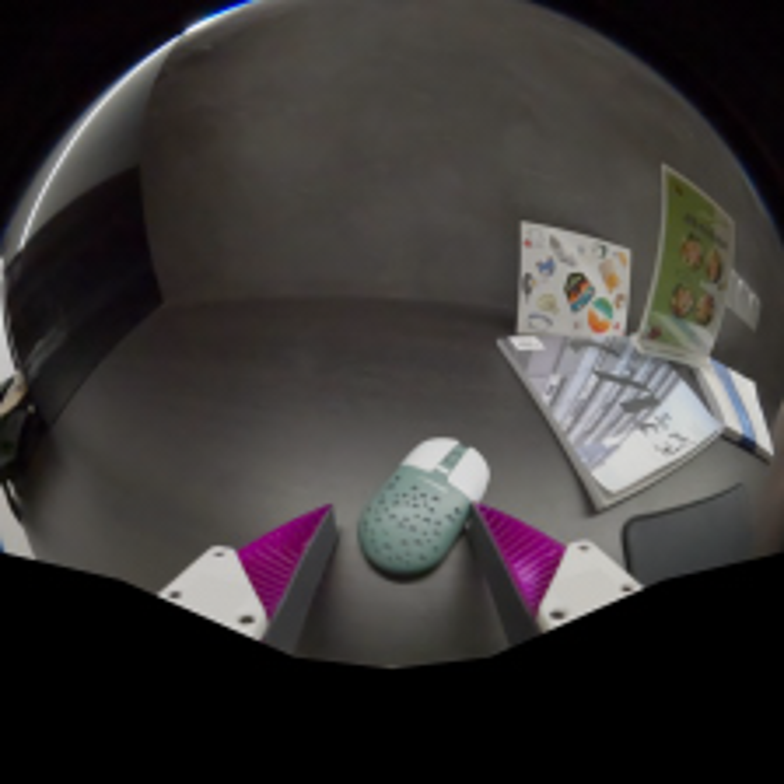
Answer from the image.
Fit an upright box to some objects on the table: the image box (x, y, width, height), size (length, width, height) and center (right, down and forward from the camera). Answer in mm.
1. green and white computer mouse: [357, 438, 133, 140]; [92, 53, 47]; [21, 76, 182] mm

